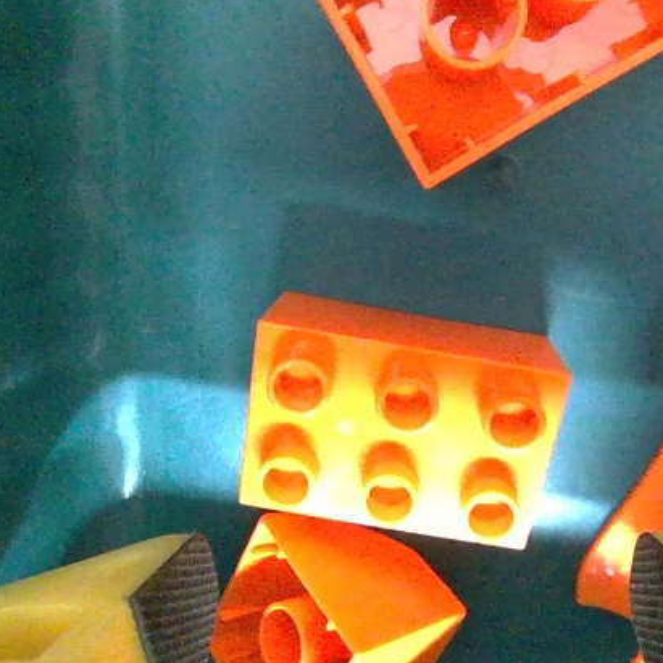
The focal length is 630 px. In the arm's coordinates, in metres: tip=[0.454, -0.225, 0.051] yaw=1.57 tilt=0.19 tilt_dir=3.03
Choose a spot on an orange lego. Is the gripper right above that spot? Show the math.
Orange lego: pixel (407, 421)
Spot straight below the gripper: (420, 532)
Gap right in the picture: about -0.002 m
Gap up in the picture: about 0.020 m
Picture right, in the arm's axes = (cos(yaw), sin(yaw)) = (cos(1.57), sin(1.57)) = (0.001, 1.000)
Picture up, in the arm's axes = (-sin(yaw), cos(yaw)) = (-1.000, 0.001)
Move = gap right * picture right + gap up * picture up = -0.002 * (0.001, 1.000) + 0.020 * (-1.000, 0.001) = (-0.020, -0.002) m
New position = tip + move = (0.454, -0.225) + (-0.020, -0.002) = (0.434, -0.227) m
Length of the move = sqrt((-0.020)^2 + (-0.002)^2) = 0.02010 m
Lined up (within 0.02 m)? 0.02010 >= 0.02, so no
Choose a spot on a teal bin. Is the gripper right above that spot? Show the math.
Teal bin: pixel (141, 145)
Spot straight below the gripper: (420, 532)
Gap right in the picture: about -0.044 m
Gap up in the picture: about 0.062 m
Picture right, in the arm's axes = (cos(yaw), sin(yaw)) = (cos(1.57), sin(1.57)) = (0.001, 1.000)
Picture up, in the arm's axes = (-sin(yaw), cos(yaw)) = (-1.000, 0.001)
Move = gap right * picture right + gap up * picture up = -0.044 * (0.001, 1.000) + 0.062 * (-1.000, 0.001) = (-0.062, -0.044) m
New position = tip + move = (0.454, -0.225) + (-0.062, -0.044) = (0.392, -0.269) m
Length of the move = sqrt((-0.062)^2 + (-0.044)^2) = 0.076 m
Lined up (within 0.02 m)? 0.076 >= 0.02, so no
